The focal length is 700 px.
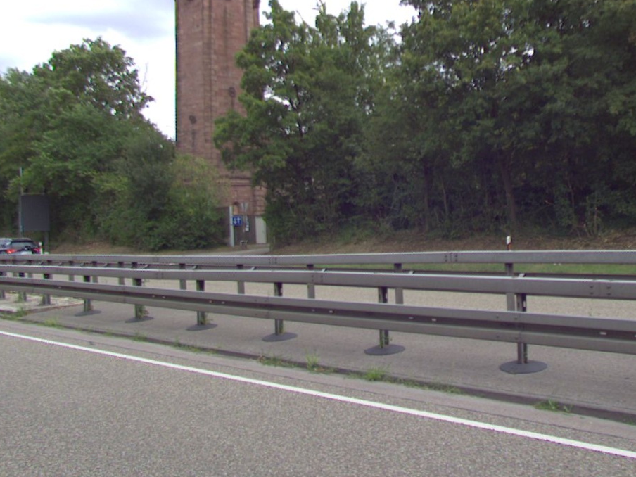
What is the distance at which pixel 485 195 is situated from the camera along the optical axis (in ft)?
91.5

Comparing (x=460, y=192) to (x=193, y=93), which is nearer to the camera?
(x=460, y=192)

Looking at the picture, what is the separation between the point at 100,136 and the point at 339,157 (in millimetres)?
27821

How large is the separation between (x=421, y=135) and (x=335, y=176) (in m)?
6.93

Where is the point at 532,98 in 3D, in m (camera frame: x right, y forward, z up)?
(7.37, 23.40, 4.67)

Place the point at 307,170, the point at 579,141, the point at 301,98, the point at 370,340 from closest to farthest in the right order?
the point at 370,340 < the point at 579,141 < the point at 307,170 < the point at 301,98

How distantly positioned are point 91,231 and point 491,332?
51.4m

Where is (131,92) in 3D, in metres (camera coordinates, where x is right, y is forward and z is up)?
(-17.43, 68.53, 13.47)

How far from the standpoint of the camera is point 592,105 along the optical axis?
2262 centimetres

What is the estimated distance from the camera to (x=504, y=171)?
2647 cm

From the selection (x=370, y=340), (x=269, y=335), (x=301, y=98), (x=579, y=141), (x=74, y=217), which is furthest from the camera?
(x=74, y=217)

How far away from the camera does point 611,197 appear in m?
24.2

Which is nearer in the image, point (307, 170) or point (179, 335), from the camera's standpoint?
point (179, 335)

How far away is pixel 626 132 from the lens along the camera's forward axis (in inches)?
890

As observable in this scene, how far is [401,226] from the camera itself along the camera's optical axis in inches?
1250

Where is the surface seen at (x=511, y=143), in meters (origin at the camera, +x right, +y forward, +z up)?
(7.31, 25.83, 3.49)

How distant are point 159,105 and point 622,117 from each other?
4745 centimetres

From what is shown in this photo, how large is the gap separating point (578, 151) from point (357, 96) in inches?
534

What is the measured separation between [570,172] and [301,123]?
13.2 meters

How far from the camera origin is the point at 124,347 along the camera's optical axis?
36.0 feet

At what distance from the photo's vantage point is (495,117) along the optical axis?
2651cm

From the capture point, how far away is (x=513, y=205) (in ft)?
86.8

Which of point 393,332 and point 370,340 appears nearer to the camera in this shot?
point 393,332
